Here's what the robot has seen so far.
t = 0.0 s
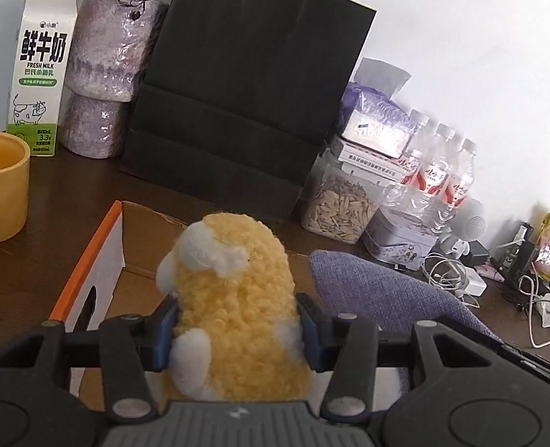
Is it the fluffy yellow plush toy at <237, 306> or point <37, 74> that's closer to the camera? the fluffy yellow plush toy at <237, 306>
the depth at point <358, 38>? about 41.5 cm
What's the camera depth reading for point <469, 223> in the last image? about 62.8 cm
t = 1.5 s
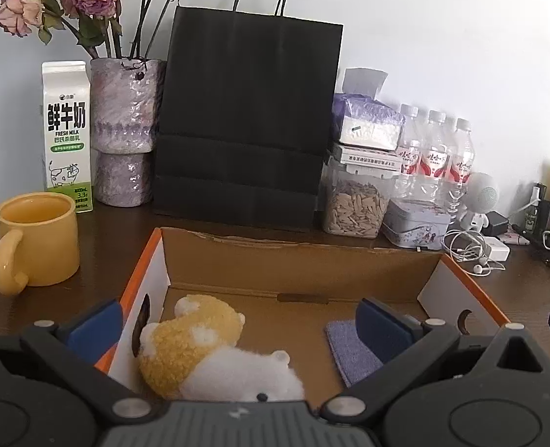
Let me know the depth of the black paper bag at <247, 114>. about 52.1 cm
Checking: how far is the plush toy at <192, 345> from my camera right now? about 23.1 cm
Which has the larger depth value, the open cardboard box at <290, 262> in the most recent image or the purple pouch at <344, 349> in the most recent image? the open cardboard box
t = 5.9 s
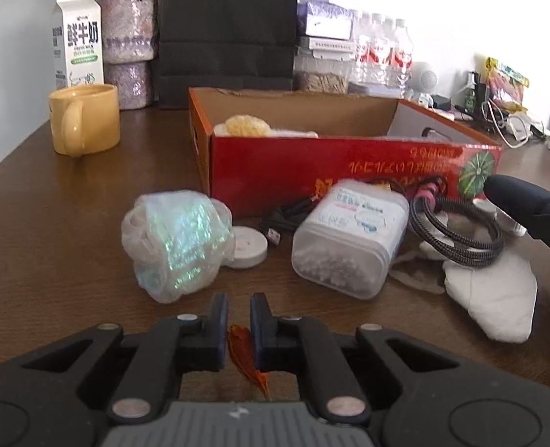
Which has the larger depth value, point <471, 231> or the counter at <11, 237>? point <471, 231>
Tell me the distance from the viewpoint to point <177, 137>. about 49.0 cm
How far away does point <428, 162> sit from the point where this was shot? about 32.9 cm
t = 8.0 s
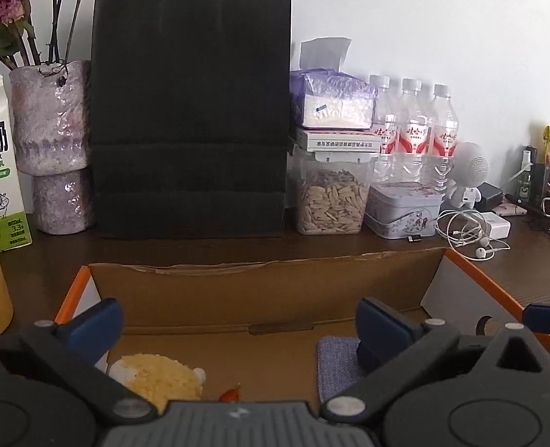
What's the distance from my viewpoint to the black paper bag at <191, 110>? about 42.7 cm
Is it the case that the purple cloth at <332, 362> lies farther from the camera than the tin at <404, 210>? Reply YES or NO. NO
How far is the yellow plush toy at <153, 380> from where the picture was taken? about 18.7 cm
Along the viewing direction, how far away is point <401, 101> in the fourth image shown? about 54.9 cm
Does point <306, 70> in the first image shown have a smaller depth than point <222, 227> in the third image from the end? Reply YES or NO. YES
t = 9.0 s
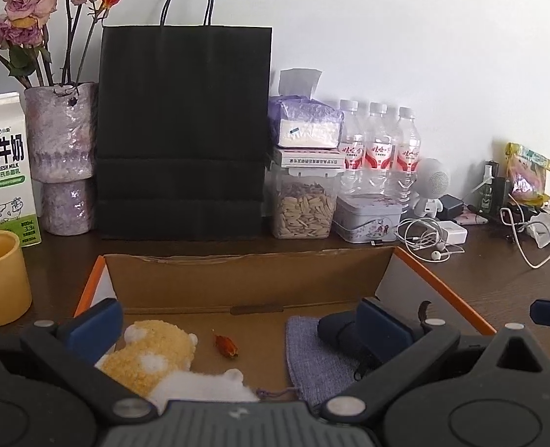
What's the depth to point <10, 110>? about 40.1 cm
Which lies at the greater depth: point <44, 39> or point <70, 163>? point <70, 163>
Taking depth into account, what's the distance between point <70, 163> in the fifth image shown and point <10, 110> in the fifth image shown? about 12.6 cm
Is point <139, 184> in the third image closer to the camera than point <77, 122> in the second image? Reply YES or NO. YES
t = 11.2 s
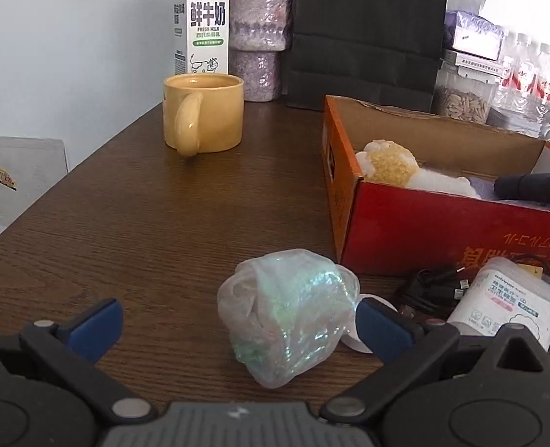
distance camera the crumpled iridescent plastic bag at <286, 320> about 14.3 cm
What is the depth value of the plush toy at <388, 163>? about 27.5 cm
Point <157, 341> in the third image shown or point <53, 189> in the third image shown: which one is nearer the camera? point <157, 341> in the third image shown
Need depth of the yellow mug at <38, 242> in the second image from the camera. about 31.2 cm
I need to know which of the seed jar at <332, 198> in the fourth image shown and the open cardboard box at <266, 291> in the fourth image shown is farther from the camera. the seed jar
